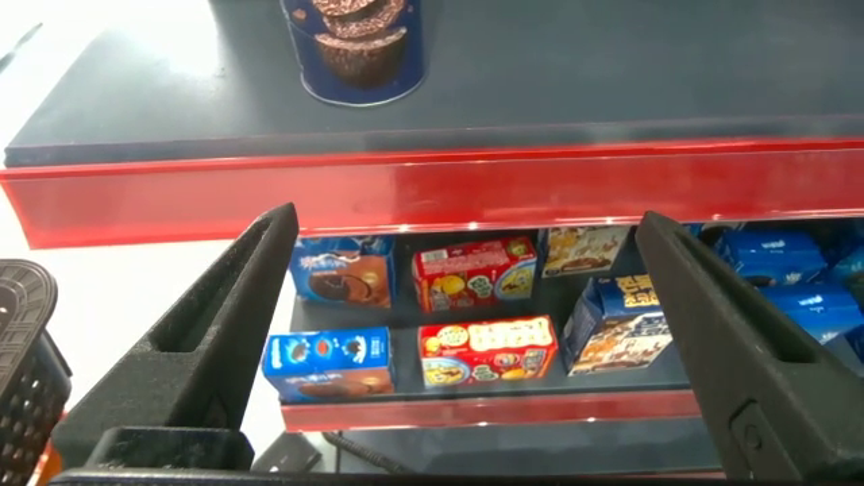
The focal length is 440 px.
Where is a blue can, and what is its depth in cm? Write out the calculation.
Position in the image: (355, 35)
Opposite edges: (296, 53), (421, 53)
Size in pixels = 421 − 296 = 125 px
True size ≈ 6.1 cm
Distance from the camera = focal length × true size ÷ size in pixels = 440 × 6.1 ÷ 125 = 21.5 cm
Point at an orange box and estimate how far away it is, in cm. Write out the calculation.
Position in the image: (483, 351)
Opposite edges: (421, 357), (556, 345)
Size in pixels = √((556 − 421)² + (357 − 345)²) = 136 px
True size ≈ 15.0 cm
Distance from the camera = focal length × true size ÷ size in pixels = 440 × 15.0 ÷ 136 = 48.5 cm
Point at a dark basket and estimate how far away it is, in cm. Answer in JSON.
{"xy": [24, 396], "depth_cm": 23.5}
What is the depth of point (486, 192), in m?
0.217
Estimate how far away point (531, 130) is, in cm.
20.9
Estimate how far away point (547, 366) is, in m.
0.522
